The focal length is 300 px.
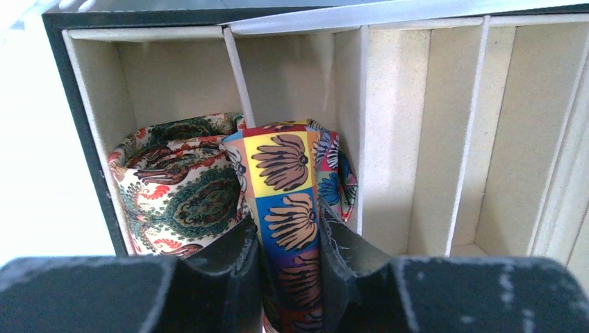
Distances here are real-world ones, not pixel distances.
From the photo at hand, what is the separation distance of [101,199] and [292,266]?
0.312ft

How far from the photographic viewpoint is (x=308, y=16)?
0.10 m

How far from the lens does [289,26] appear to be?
0.360 feet

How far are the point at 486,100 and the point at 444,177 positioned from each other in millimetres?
67

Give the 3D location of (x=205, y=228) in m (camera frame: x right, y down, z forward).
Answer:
(-0.039, 0.026, 0.127)

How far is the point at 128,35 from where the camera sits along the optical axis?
0.12 m

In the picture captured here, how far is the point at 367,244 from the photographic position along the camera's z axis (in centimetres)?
8.3

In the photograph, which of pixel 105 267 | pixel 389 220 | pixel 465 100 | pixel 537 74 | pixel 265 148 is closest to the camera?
pixel 105 267

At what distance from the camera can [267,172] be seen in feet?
0.32

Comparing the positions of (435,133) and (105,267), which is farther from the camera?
(435,133)

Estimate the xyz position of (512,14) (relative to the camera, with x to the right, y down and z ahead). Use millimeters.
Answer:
(102, -72, 139)

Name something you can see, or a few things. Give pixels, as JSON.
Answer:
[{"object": "paisley tie", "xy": [183, 191]}, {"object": "yellow-and-blue tie", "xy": [283, 177]}]

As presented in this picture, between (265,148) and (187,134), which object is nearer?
(265,148)

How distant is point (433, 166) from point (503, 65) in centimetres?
8.1

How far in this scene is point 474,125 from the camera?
0.677 feet

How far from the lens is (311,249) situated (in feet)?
0.27

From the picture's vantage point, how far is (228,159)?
0.13 metres

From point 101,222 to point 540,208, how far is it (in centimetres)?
27.8
